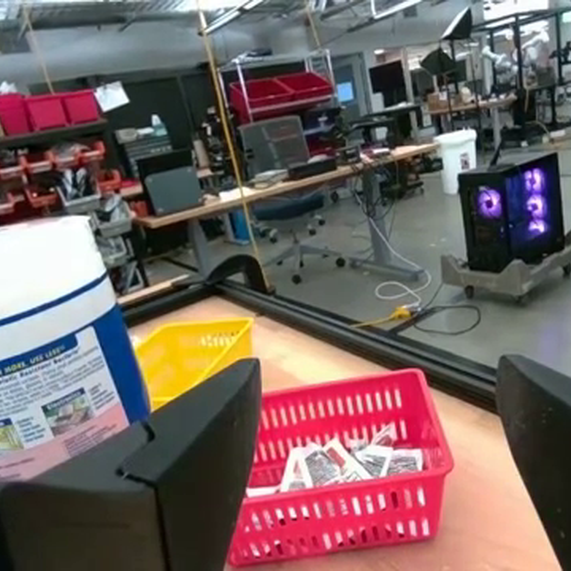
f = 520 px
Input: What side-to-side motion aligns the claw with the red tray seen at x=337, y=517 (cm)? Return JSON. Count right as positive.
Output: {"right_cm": -0.5}
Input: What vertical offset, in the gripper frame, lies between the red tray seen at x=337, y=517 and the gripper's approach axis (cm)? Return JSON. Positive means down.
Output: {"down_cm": 17.8}
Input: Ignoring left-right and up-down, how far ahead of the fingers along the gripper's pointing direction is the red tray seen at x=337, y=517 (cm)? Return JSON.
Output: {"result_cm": 14.1}
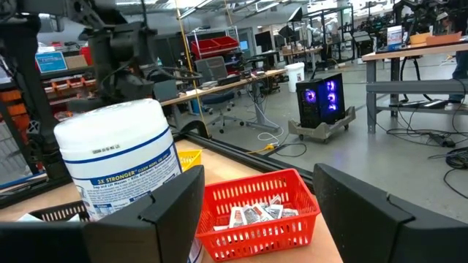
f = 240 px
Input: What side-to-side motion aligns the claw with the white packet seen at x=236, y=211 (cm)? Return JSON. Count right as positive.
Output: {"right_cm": -0.8}
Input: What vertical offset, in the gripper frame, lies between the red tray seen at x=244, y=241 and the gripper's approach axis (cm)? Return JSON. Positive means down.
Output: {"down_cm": 16.7}
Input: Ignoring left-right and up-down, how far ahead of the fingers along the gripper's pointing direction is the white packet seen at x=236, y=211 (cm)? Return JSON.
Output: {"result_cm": 18.7}
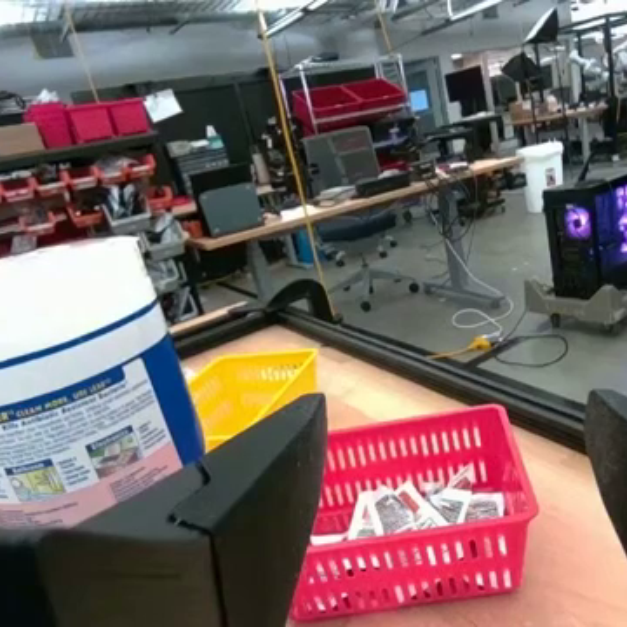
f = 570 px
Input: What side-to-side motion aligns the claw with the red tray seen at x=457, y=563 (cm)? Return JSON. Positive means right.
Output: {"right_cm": 2.0}
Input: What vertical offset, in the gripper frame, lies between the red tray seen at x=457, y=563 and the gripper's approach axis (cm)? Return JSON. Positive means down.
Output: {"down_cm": 17.3}
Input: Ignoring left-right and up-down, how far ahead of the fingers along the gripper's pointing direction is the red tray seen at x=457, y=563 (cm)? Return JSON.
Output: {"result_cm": 13.9}
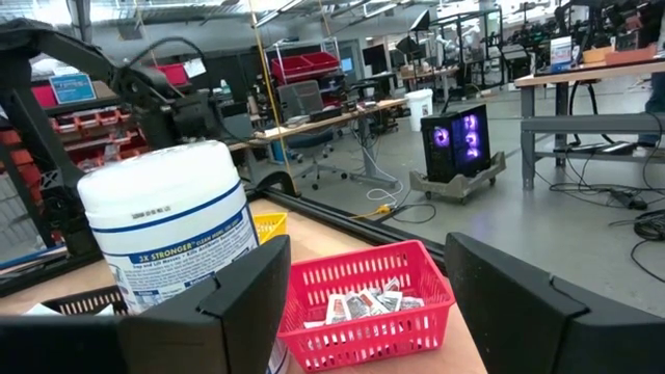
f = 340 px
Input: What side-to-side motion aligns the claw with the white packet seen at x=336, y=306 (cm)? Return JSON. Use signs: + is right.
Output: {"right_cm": -0.8}
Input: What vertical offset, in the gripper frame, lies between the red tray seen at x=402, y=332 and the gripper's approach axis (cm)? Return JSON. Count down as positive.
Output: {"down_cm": 15.6}
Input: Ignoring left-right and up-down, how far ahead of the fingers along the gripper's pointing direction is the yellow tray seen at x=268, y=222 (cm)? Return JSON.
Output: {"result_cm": 38.6}
